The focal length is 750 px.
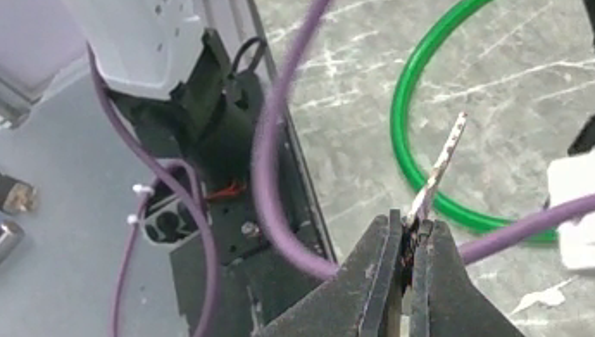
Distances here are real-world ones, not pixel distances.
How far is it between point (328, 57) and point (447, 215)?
9.00 inches

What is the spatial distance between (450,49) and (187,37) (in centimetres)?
21.7

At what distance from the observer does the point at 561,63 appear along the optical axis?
0.545 m

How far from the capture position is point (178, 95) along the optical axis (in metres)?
0.549

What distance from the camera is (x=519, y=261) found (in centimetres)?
48.0

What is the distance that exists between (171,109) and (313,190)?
132 mm

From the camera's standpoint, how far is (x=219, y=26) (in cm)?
80.9

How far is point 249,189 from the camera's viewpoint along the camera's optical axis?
0.640 metres

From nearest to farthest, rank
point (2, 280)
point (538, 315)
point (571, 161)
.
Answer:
point (571, 161) < point (538, 315) < point (2, 280)

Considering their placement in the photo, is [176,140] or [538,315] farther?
[176,140]

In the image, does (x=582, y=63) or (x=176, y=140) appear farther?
(x=176, y=140)

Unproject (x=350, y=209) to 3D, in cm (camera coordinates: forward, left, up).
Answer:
(58.4, -4.3, -3.2)

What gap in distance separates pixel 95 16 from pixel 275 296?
23.5 cm

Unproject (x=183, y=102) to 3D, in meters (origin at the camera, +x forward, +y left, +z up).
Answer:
(0.552, 0.077, 0.047)

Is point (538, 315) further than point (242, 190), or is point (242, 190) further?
point (242, 190)

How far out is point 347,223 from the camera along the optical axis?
577 millimetres

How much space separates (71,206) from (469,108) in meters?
0.408

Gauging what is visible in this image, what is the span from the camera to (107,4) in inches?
18.47

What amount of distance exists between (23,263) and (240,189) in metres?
0.248

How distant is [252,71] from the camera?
72.4cm

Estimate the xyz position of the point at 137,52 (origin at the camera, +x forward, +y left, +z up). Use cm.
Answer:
(50.7, 10.0, 7.5)

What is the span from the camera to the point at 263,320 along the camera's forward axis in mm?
568

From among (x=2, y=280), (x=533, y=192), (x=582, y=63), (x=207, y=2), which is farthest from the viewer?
(x=207, y=2)
